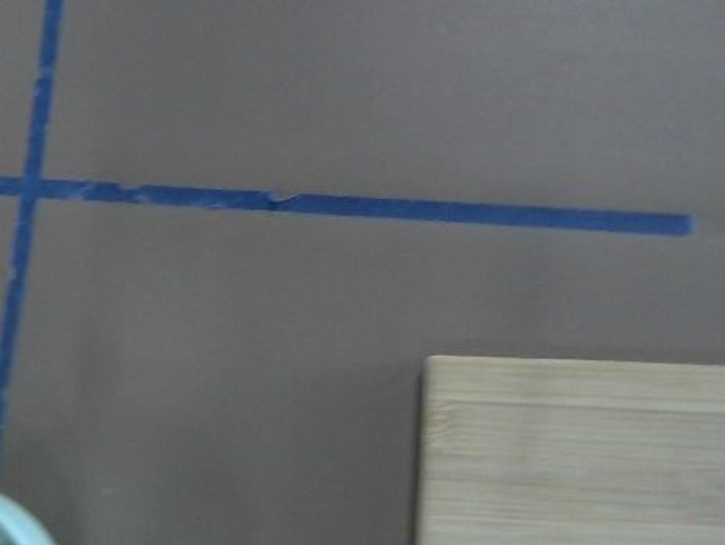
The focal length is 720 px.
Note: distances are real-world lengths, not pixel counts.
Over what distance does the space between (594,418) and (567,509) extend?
40 mm

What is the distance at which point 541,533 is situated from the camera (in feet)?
1.031

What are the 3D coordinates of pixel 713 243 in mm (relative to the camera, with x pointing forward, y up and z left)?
(339, 13, -162)

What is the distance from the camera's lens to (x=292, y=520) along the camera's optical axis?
342 mm

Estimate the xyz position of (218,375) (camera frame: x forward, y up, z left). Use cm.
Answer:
(35.2, -5.0, 7.0)

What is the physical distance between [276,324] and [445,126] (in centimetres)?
12.8

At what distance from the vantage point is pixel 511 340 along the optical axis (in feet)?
1.121

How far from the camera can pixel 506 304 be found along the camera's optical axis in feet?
1.128

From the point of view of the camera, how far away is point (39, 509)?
0.352 m

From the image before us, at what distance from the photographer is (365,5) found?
36.3 centimetres

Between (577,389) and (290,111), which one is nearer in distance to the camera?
(577,389)

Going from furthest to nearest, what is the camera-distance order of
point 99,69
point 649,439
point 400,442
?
point 99,69, point 400,442, point 649,439

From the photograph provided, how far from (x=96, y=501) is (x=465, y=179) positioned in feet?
0.781

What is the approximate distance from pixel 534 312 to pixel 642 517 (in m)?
0.098

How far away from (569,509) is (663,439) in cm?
5.0

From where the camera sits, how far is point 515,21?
35.6cm

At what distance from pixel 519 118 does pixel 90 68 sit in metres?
0.221

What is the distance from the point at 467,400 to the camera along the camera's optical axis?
0.323 metres

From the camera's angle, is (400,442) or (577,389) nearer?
(577,389)

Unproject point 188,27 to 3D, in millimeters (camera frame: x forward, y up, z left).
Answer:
(369, 127, 90)

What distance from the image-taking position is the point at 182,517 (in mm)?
347

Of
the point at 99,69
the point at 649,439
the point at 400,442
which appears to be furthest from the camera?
the point at 99,69

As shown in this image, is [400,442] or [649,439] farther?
[400,442]
